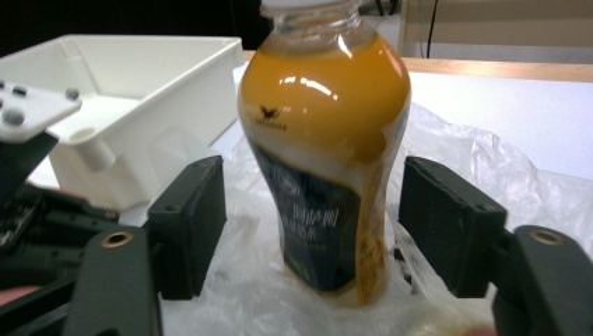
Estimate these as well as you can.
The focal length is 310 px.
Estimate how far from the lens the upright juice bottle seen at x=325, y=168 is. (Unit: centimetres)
From where the picture was taken, the upright juice bottle seen at x=325, y=168 is about 9.6 cm away.
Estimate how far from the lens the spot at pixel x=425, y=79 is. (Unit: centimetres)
From where the picture was taken, the spot at pixel x=425, y=79 is about 36.2 cm away.
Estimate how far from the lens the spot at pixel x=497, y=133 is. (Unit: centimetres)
From where the picture was taken, the spot at pixel x=497, y=133 is about 26.5 cm away.
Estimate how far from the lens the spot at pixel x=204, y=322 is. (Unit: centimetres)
From where the picture was taken, the spot at pixel x=204, y=322 is about 16.5 cm away.
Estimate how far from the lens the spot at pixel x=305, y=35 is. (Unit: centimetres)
From where the picture was taken, the spot at pixel x=305, y=35 is about 8.6 cm away.
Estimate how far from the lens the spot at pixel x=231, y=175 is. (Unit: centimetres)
From where the picture was taken, the spot at pixel x=231, y=175 is about 26.5 cm away.
